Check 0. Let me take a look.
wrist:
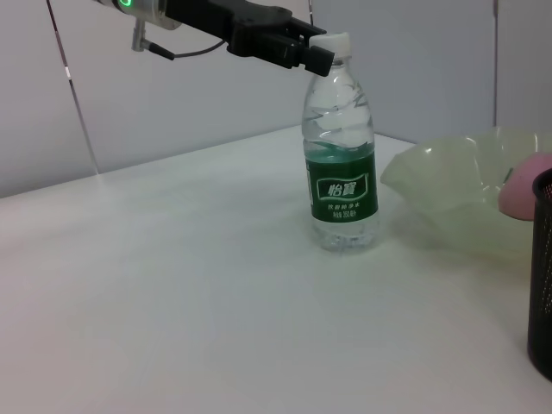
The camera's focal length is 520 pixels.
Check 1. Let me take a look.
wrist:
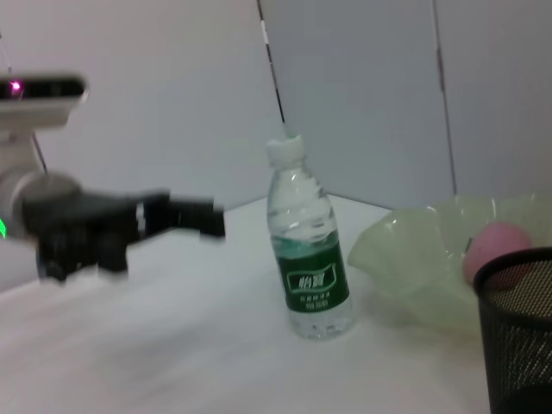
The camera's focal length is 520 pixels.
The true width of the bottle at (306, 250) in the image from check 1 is 0.06 m.
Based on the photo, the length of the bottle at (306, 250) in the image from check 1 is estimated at 0.18 m.
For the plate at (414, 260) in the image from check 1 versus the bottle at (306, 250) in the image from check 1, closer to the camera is the bottle.
